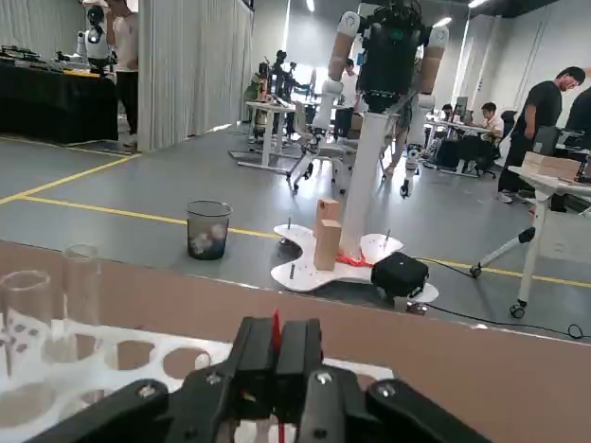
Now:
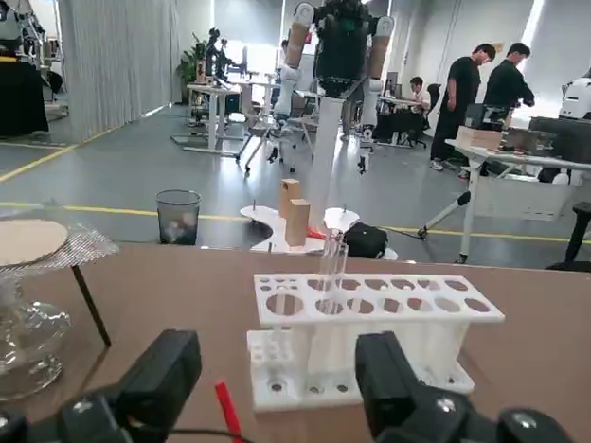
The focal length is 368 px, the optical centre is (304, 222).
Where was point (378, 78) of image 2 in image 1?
[429, 93]
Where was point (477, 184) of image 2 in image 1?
[544, 219]
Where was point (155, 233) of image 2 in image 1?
[184, 243]
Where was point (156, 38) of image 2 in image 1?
[228, 59]
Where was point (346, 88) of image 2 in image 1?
[392, 103]
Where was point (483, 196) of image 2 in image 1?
[550, 234]
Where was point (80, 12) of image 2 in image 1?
[156, 33]
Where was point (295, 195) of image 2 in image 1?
[332, 216]
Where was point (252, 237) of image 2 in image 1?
[284, 255]
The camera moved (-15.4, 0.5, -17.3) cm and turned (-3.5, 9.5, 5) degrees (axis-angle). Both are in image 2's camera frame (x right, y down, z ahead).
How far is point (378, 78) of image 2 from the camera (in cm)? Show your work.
Same point in image 1: (429, 93)
Lens distortion: small
With the camera's turn undone = (429, 93) rotated by (3.5, -9.5, -5) degrees = (354, 65)
Parallax in x = 354 - 378 = -24 px
Pixels from centre = 354 - 304 = 50 px
Depth = (focal length × move right - pixels from centre × move ahead) / parallax = (368 × (-15.4) - 50 × (-17.3)) / (-24) = (-5667.2 - (-865)) / (-24) = -4802.2 / (-24) = 200.1 cm
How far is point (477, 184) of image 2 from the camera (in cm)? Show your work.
Same point in image 1: (544, 219)
Lens distortion: small
With the camera's turn undone = (544, 219) rotated by (3.5, -9.5, -5) degrees = (464, 181)
Parallax in x = 464 - 477 = -13 px
Pixels from centre = 464 - 304 = 160 px
Depth = (focal length × move right - pixels from centre × move ahead) / parallax = (368 × (-15.4) - 160 × (-17.3)) / (-13) = (-5667.2 - (-2768)) / (-13) = -2899.2 / (-13) = 223.0 cm
